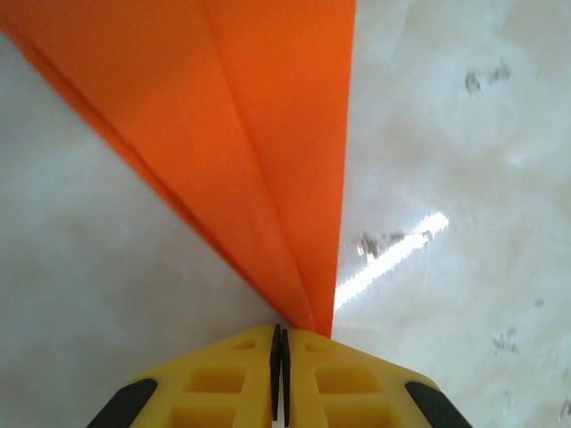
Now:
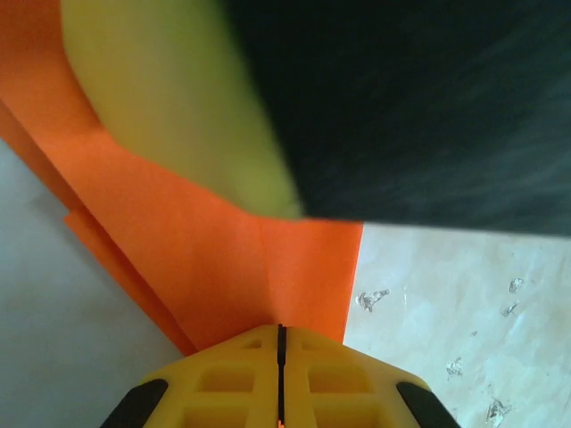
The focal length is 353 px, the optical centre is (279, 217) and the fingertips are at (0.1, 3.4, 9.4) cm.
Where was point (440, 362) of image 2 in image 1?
[482, 330]
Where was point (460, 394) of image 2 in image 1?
[516, 376]
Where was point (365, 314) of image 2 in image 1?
[369, 259]
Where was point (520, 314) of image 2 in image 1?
out of view
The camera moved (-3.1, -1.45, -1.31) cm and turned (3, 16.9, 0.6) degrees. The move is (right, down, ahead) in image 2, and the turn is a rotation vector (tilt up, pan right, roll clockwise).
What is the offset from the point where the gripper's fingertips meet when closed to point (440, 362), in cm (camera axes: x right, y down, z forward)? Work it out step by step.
Match in image 1: (482, 330)
Lens distortion: small
Without the rotation = (482, 330) rotated by (-3, -16.9, -0.6) degrees = (364, 335)
Shift in x = 364 - 440 = -76 px
Pixels from centre = 364 - 279 = 85 px
Depth = (focal length * move right - pixels from centre * move ahead) / shift = (353 * (-3.1) - 85 * (-1.31)) / (-76) = (-1094.3 - (-111.35)) / (-76) = -982.95 / (-76) = 12.9 cm
Right of the camera ~ 6.0 cm
Down from the camera ~ 5.4 cm
Offset = (right, down, depth) - fingertips = (6.0, 5.4, 12.9) - (0.1, 3.4, 9.4) = (5.9, 2.0, 3.5) cm
Between the fingers? no
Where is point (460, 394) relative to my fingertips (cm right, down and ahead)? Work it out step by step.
Match in image 1: (516, 376)
Lens distortion: small
Without the rotation = (516, 376) rotated by (-3, -16.9, -0.6) degrees = (392, 374)
Shift in x = 392 - 460 = -68 px
Pixels from centre = 392 - 279 = 113 px
Depth = (focal length * move right - pixels from centre * move ahead) / shift = (353 * (-3.1) - 113 * (-1.31)) / (-68) = (-1094.3 - (-148.03)) / (-68) = -946.27 / (-68) = 13.9 cm
Right of the camera ~ 7.3 cm
Down from the camera ~ 7.1 cm
Offset = (right, down, depth) - fingertips = (7.3, 7.1, 13.9) - (0.1, 3.4, 9.4) = (7.2, 3.7, 4.5) cm
Between the fingers? no
